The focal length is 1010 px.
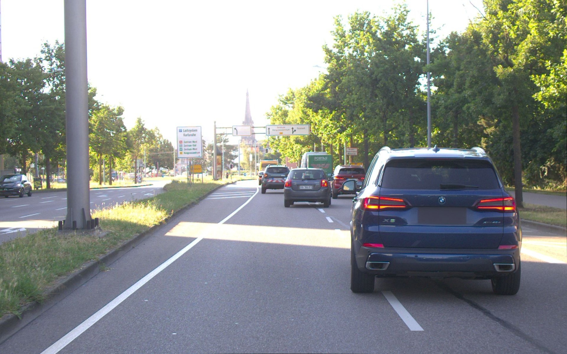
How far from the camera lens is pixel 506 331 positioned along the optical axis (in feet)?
32.0

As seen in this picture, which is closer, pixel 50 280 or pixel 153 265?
pixel 50 280

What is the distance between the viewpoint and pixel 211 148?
64.0m

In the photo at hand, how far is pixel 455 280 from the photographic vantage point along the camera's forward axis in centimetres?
1045

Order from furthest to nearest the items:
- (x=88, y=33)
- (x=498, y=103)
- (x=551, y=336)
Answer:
(x=498, y=103) > (x=88, y=33) > (x=551, y=336)

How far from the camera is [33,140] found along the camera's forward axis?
78.4 m

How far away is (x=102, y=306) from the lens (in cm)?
1094

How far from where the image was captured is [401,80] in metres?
49.6

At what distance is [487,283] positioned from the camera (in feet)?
34.9

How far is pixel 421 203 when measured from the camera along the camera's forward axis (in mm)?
10605

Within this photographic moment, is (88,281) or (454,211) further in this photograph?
(88,281)

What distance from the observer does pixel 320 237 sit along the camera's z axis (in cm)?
2165

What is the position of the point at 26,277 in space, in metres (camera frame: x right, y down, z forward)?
(-2.94, 1.19, 11.64)

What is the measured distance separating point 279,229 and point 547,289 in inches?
472

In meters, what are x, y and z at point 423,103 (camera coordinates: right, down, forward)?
(7.21, -3.52, 51.59)

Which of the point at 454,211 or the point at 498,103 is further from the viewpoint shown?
the point at 498,103

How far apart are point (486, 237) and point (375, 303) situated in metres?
1.61

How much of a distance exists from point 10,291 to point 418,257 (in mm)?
4152

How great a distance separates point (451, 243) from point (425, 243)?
26 centimetres

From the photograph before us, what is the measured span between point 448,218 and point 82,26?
978 cm

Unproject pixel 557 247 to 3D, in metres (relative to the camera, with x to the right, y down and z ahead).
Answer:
(5.33, 1.43, 19.57)

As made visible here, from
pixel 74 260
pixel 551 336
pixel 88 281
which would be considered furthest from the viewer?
pixel 74 260

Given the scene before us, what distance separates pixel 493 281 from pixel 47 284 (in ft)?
15.3
